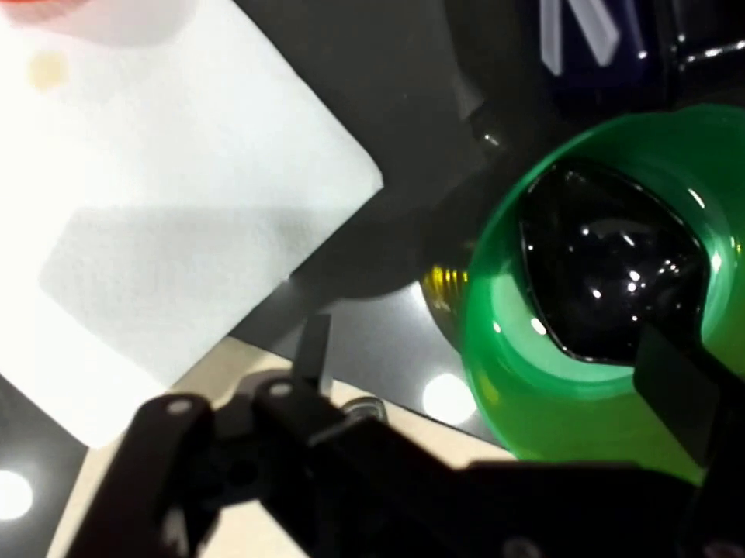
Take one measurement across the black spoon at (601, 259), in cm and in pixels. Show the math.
Real size ≈ 5.2 cm
Endpoints: (532, 304), (673, 214)
Apparent size = √((673 − 532)² + (304 − 214)²) = 167 px
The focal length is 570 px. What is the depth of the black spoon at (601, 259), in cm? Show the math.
Distance = focal length × real size / apparent size = 570 × 5.2 / 167 = 17.7 cm
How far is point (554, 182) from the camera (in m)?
0.175
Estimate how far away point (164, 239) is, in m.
0.203
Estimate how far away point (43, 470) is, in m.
0.229
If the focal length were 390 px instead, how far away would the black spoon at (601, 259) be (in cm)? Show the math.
Distance = focal length × real size / apparent size = 390 × 5.2 / 167 = 12.1 cm
